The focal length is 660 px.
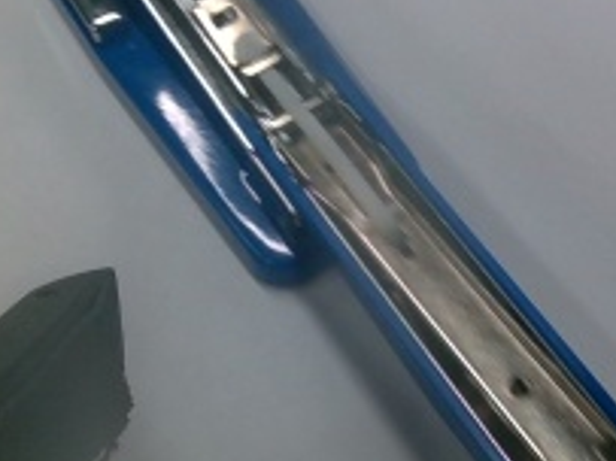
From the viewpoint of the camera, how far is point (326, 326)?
0.157 metres

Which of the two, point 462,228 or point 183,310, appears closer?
point 462,228

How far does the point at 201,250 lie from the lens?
16.7cm

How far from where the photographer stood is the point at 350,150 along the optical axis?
140 millimetres

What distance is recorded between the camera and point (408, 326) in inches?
4.88

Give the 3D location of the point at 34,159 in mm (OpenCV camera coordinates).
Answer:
(-73, -19, 181)

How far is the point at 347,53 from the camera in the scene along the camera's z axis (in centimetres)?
19.0

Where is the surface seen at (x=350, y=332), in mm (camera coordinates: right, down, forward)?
(10, 24, 155)

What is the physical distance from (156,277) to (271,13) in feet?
0.230

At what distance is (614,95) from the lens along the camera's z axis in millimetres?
179

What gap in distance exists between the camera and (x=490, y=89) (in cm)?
18.2

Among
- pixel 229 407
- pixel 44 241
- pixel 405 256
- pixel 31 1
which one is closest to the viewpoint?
pixel 405 256

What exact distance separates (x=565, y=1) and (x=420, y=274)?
11.5 cm

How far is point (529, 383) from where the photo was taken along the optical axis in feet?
0.375

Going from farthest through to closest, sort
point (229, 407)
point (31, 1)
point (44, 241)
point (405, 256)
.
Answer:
point (31, 1), point (44, 241), point (229, 407), point (405, 256)

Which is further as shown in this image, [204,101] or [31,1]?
[31,1]

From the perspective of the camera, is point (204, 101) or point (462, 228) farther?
point (204, 101)

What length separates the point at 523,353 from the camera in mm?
117

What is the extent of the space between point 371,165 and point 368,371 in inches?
1.90

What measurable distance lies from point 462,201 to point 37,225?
4.30 inches

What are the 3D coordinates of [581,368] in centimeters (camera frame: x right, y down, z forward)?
(5.0, 2.5, 11.7)

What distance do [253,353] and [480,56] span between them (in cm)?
10.5
